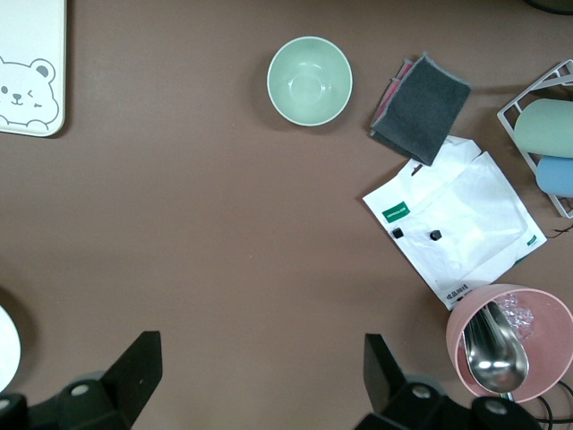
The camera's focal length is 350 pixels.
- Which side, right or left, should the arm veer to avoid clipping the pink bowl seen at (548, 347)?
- left
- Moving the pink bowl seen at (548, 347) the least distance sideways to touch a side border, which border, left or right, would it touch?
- right
